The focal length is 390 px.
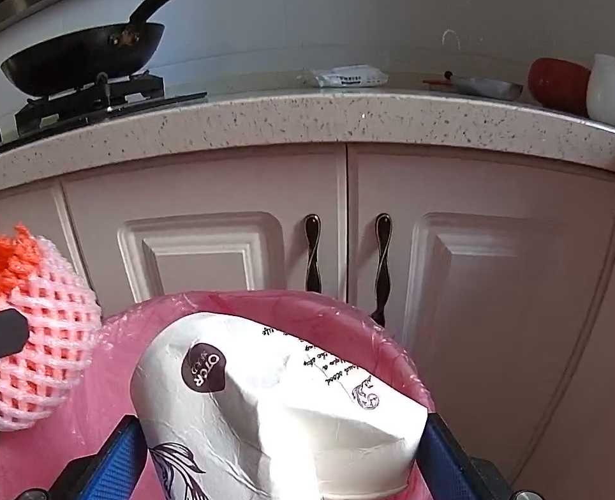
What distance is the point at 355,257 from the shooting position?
1.223 feet

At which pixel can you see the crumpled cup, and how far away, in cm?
(277, 435), 8.3 cm

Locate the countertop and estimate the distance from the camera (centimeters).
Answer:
(277,113), 29.4 centimeters

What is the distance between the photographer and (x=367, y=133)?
296 mm

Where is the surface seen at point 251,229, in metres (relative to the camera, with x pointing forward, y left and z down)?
(0.372, 0.052, -0.020)

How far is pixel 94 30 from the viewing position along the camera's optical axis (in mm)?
457

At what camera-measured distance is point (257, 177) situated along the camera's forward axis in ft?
1.13

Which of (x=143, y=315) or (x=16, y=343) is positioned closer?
(x=16, y=343)

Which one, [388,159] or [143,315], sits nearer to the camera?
[143,315]

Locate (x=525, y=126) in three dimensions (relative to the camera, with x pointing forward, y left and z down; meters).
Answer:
(0.277, -0.177, -0.108)

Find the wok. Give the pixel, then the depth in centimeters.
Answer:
[86, 56], 48.6 centimeters

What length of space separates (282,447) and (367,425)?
0.076 feet

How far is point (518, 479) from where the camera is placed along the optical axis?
49.5 centimetres

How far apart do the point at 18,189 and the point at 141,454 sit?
39.8 centimetres

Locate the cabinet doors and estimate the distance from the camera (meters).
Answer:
(335, 230), 0.362 meters

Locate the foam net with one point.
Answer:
[35,356]

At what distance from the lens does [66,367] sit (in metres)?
0.15

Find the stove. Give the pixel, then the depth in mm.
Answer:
(86, 101), 518 mm

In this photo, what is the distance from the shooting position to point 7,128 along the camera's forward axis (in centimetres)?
86.2

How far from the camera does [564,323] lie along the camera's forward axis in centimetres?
38.1

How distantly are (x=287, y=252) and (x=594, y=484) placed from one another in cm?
44.3

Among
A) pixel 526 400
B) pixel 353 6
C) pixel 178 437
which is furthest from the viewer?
pixel 353 6

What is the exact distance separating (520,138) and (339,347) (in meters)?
0.22
